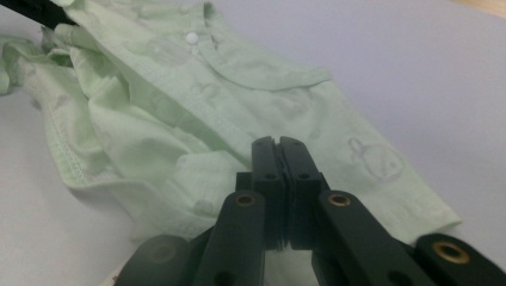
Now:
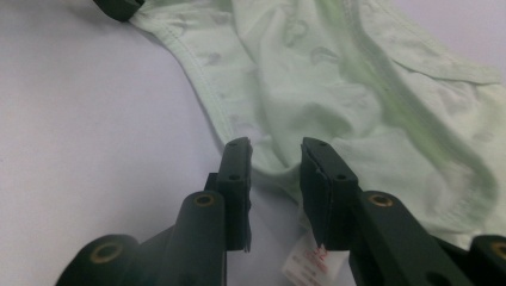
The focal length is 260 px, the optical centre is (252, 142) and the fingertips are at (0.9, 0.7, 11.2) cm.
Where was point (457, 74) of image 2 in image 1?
[289, 82]
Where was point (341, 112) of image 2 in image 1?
[177, 143]
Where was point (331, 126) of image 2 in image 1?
[171, 157]
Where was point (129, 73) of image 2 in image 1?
out of view
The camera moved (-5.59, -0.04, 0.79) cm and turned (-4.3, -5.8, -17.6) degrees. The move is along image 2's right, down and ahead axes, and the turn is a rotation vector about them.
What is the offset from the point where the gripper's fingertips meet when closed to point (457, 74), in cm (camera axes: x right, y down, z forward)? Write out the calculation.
In image 1: (289, 82)
Lens distortion: small
Corrected for the turn = (289, 82) rotated by (4.3, 5.8, 17.6) degrees = (337, 79)
Disparity in x = 337 - 457 = -120 px
Pixels from centre = 337 - 252 = 85 px
Depth = (focal length * move right - pixels from centre * move ahead) / disparity = (260 * (-5.59) - 85 * 0.79) / (-120) = (-1453.4 - 67.15) / (-120) = -1520.55 / (-120) = 12.7 cm
Right of the camera = (x - centre x) * depth / focal length = (457 - 252) * 12.7 / 260 = 10.0 cm
Down from the camera = (y - centre y) * depth / focal length = (74 - 142) * 12.7 / 260 = -3.3 cm
Offset = (right, down, depth) - fingertips = (10.0, -3.3, 12.7) - (0.9, 0.7, 11.2) = (9.1, -4.0, 1.5) cm
Between the fingers? no
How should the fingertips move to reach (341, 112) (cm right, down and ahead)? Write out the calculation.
In image 1: (177, 143)
Lens distortion: small
Corrected for the turn = (177, 143) rotated by (4.3, 5.8, 17.6) degrees = (210, 106)
Disparity in x = 210 - 341 = -131 px
Pixels from centre = 210 - 252 = -42 px
Depth = (focal length * move right - pixels from centre * move ahead) / disparity = (260 * (-5.59) - (-42) * 0.79) / (-131) = (-1453.4 - (-33.18)) / (-131) = -1420.22 / (-131) = 10.8 cm
Right of the camera = (x - centre x) * depth / focal length = (341 - 252) * 10.8 / 260 = 3.7 cm
Down from the camera = (y - centre y) * depth / focal length = (112 - 142) * 10.8 / 260 = -1.2 cm
Offset = (right, down, depth) - fingertips = (3.7, -1.2, 10.8) - (0.9, 0.7, 11.2) = (2.8, -1.9, -0.4) cm
Between the fingers? no
